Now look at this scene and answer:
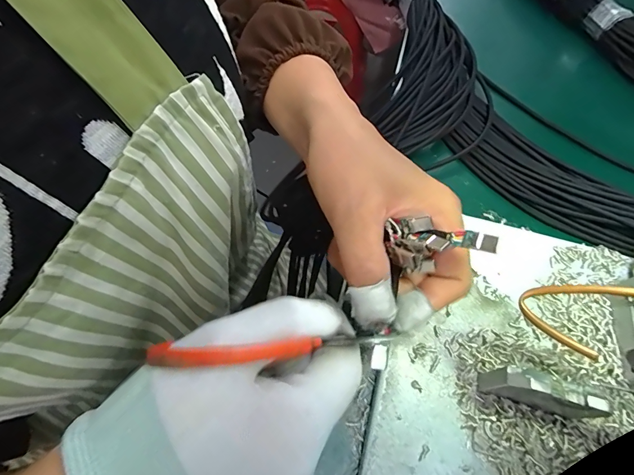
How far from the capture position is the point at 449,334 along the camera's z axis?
0.226 metres

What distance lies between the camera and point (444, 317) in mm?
231

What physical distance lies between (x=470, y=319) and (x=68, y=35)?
9.72 inches

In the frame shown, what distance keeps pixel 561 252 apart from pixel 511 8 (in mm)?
380

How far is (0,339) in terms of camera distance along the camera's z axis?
0.116 meters

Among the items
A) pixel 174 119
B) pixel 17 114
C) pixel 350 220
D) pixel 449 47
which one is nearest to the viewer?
pixel 17 114

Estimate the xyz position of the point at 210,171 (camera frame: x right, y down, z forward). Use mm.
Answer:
(-50, -31, 167)

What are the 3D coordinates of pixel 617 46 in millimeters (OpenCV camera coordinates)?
(316, -200, 373)

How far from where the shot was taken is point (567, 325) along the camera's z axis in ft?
0.749

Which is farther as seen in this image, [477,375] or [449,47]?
[449,47]

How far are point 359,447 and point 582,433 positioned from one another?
12.3 cm

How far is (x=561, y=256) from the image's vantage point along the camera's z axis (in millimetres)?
254

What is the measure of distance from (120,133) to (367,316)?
0.130 metres

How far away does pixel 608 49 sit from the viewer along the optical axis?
380 mm

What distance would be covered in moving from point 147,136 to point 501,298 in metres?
0.230

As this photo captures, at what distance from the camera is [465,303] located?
9.28 inches

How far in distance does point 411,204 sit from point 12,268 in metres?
0.161

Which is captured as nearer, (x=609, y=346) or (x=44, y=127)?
(x=44, y=127)

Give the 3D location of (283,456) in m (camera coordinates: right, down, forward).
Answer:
(-0.012, 0.081, 0.132)

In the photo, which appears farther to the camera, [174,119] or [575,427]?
[575,427]

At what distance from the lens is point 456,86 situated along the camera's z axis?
0.332 metres

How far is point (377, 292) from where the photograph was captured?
16.2 cm

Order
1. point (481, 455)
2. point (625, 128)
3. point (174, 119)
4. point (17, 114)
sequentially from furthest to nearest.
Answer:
point (625, 128) > point (481, 455) > point (174, 119) > point (17, 114)
